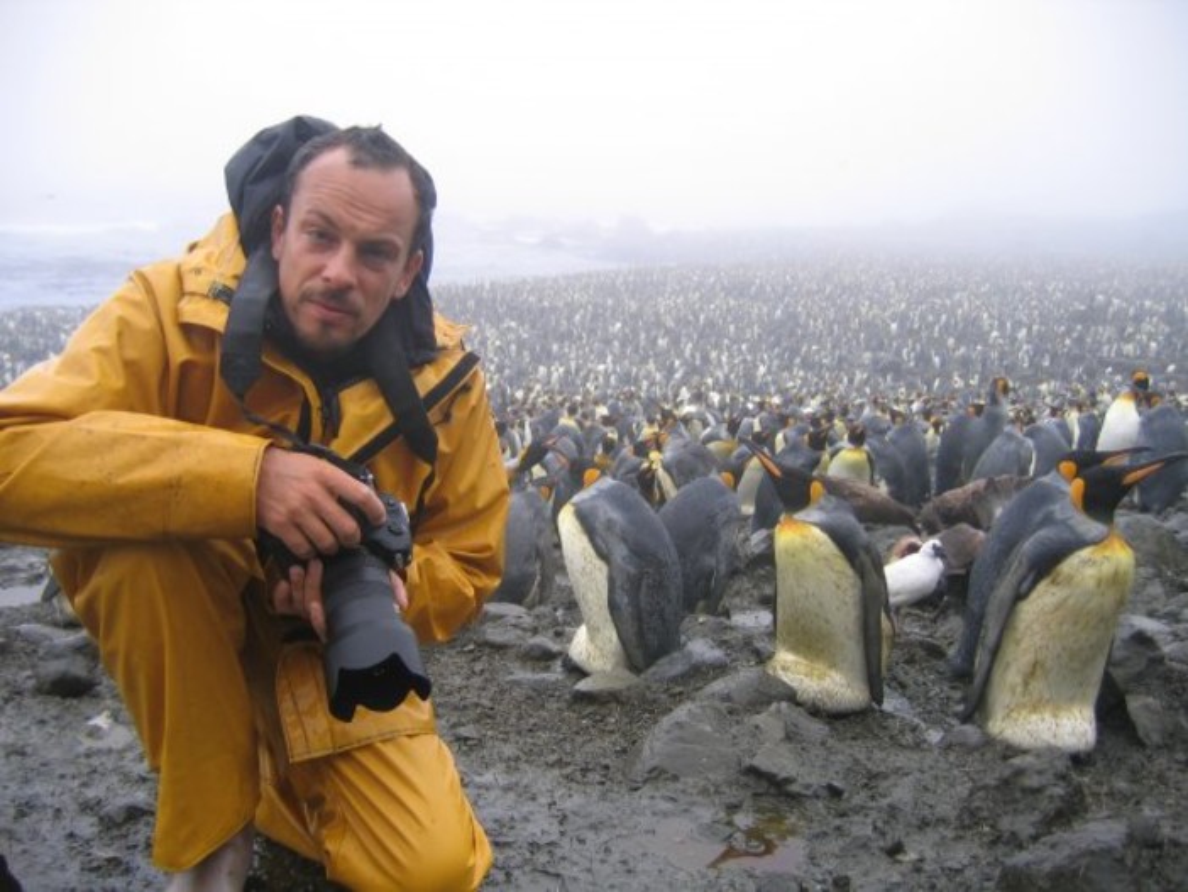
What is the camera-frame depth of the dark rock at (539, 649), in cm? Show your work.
Edge pixels: (520, 647), (564, 651)
Physical size parallel to the image plane ≈ 16.6 cm
Size in the image = √((564 − 520)² + (651 − 647)²) = 44 px
Focal length ≈ 1040 px
Distance from the camera = focal length × physical size ÷ size in the image = 1040 × 16.6 ÷ 44 = 392.4 cm
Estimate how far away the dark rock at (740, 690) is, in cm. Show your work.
Edge pixels: (697, 697), (786, 684)
Physical size parallel to the image plane ≈ 27.6 cm
Size in the image = √((786 − 697)² + (697 − 684)²) = 90 px
Distance from the camera = focal length × physical size ÷ size in the image = 1040 × 27.6 ÷ 90 = 318.9 cm
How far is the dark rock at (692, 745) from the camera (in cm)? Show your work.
Edge pixels: (635, 762), (740, 762)
Physical size parallel to the image plane ≈ 28.0 cm
Size in the image = 740 − 635 = 105 px
Distance from the camera = focal length × physical size ÷ size in the image = 1040 × 28.0 ÷ 105 = 277.3 cm
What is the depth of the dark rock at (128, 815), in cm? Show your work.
Edge pixels: (98, 820), (150, 803)
Physical size parallel to the image plane ≈ 12.4 cm
Size in the image = √((150 − 98)² + (820 − 803)²) = 55 px
Distance from the camera = focal length × physical size ÷ size in the image = 1040 × 12.4 ÷ 55 = 234.5 cm
